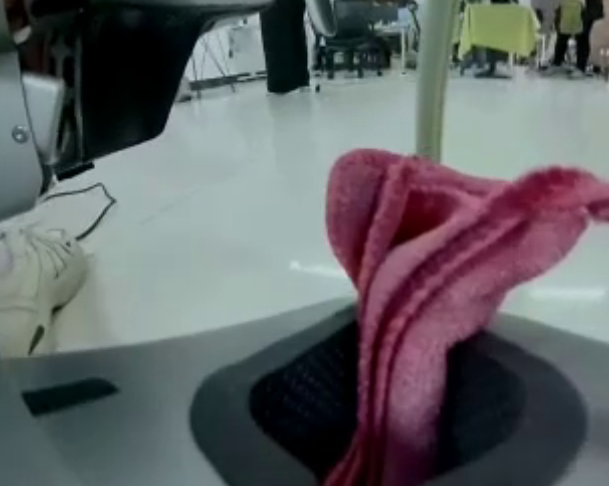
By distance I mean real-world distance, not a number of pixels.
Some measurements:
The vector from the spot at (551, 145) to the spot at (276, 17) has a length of 191.5 cm.
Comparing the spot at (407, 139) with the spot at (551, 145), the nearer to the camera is the spot at (551, 145).
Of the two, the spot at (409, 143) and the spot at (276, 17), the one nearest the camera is the spot at (409, 143).
